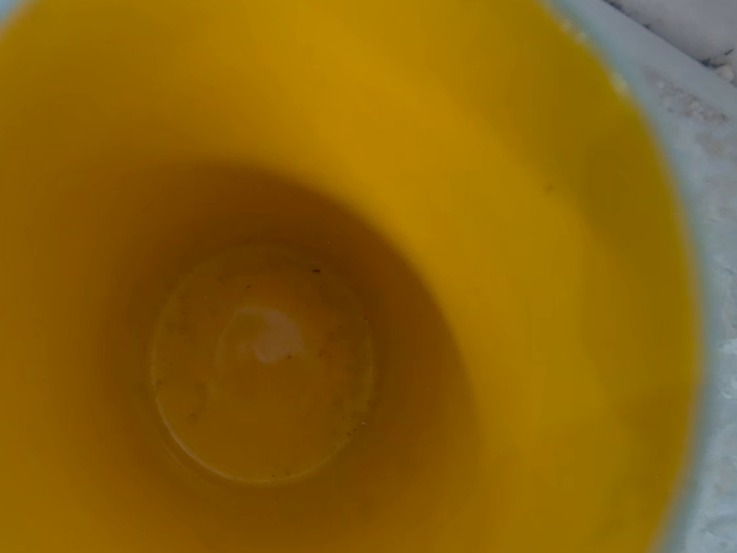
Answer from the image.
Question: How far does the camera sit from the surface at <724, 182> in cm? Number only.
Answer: 22.5

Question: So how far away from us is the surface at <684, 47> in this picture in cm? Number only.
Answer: 24.8

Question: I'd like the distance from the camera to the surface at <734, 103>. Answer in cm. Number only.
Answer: 23.4

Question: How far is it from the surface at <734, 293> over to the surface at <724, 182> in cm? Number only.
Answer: 4.3

